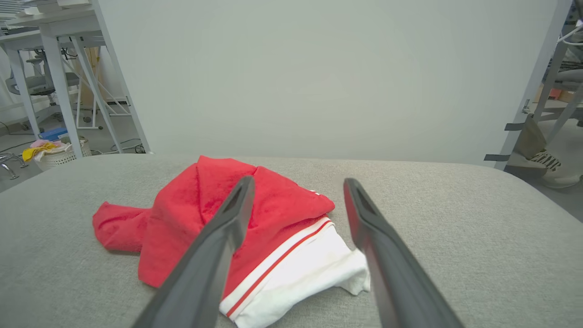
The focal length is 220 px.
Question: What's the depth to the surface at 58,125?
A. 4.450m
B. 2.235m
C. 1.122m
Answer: B

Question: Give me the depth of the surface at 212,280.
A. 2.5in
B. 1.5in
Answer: A

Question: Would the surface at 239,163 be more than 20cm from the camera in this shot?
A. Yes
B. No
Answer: A

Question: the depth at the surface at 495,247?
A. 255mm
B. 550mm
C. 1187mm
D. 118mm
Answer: A

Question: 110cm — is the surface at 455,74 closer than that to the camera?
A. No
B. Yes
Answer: B

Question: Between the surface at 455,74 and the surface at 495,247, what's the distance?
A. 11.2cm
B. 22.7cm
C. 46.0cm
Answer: C

